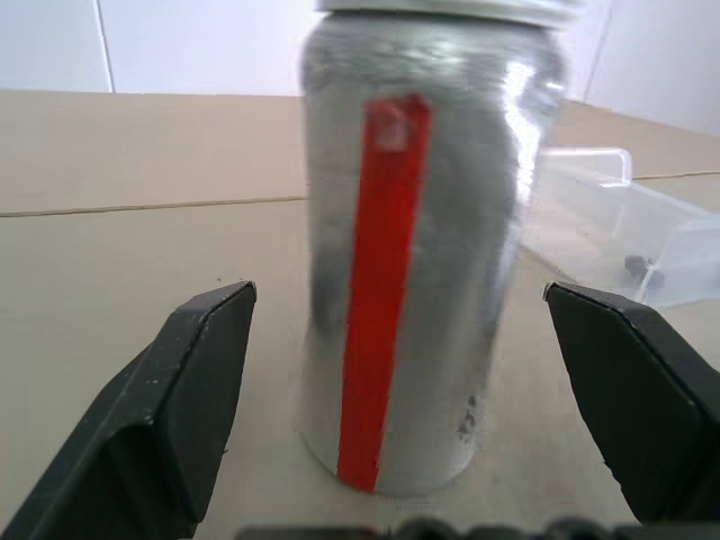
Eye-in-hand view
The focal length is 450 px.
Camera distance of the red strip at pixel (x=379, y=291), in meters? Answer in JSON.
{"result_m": 0.083}

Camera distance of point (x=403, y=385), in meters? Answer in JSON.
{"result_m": 0.094}

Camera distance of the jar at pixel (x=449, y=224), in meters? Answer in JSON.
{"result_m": 0.075}

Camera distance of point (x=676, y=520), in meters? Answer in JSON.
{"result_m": 0.063}

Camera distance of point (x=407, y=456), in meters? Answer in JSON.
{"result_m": 0.104}

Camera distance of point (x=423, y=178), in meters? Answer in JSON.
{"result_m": 0.072}

